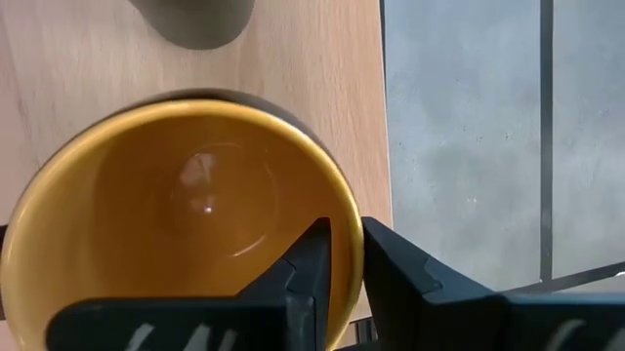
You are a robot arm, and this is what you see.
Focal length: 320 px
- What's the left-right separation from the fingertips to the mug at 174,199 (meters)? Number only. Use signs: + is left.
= +0.073
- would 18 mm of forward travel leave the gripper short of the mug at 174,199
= yep
